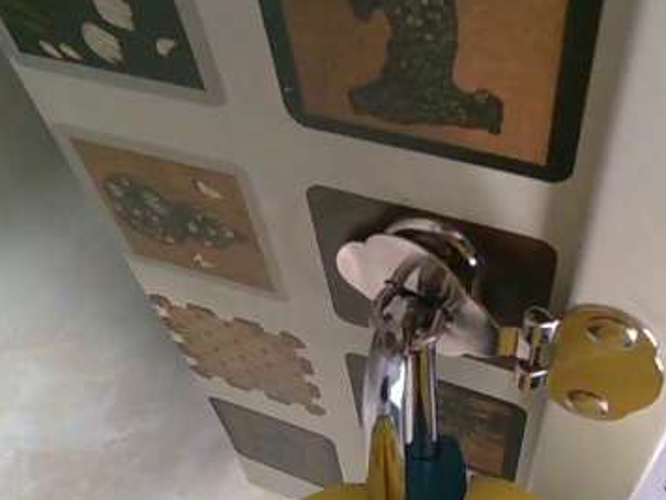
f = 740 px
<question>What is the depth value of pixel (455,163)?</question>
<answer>2.8 inches</answer>
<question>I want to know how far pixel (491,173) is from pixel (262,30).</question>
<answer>1.0 inches</answer>
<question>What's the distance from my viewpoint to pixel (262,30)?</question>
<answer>2.7 inches</answer>
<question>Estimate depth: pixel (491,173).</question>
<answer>2.7 inches</answer>
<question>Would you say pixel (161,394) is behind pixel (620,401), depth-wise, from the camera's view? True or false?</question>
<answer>True</answer>
